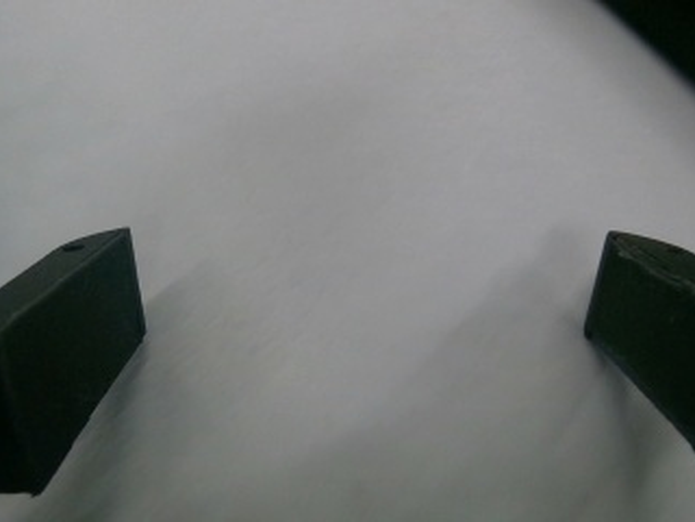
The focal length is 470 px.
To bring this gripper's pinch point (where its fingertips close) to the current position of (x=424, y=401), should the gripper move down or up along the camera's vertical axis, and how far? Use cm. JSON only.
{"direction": "down", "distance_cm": 2.6}

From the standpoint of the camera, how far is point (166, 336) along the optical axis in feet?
0.328

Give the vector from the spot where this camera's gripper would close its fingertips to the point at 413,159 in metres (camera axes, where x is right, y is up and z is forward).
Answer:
(0.010, 0.027, 0.006)

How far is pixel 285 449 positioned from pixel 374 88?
9.2 cm

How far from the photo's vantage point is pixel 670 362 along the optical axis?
0.227 ft

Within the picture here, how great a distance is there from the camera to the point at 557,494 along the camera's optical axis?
8.9cm

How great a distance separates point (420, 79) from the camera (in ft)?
0.421

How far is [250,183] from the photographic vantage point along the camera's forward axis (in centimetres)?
11.5

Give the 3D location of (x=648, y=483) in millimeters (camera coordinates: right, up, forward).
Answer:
(57, -42, 89)

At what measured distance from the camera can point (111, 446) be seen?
0.300 ft

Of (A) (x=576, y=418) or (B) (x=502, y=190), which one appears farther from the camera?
(B) (x=502, y=190)

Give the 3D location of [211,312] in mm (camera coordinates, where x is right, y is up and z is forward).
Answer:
(-30, -11, 102)

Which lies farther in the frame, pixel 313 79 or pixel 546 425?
pixel 313 79

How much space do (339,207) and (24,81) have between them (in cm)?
9.7

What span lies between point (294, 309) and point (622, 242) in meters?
0.063

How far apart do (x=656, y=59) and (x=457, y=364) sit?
0.105 metres

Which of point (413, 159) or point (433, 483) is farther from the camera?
point (413, 159)

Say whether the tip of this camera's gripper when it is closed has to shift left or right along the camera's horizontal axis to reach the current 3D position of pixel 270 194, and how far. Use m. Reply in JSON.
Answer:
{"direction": "left", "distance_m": 0.025}

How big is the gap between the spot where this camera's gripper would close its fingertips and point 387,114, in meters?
0.042

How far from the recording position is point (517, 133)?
12.1 cm

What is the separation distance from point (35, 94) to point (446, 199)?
11.4 cm

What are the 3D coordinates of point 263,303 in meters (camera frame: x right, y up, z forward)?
(-0.018, -0.009, 0.103)

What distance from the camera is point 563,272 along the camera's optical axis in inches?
4.19

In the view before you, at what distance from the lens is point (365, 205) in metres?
0.113

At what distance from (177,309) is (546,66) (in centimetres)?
11.6
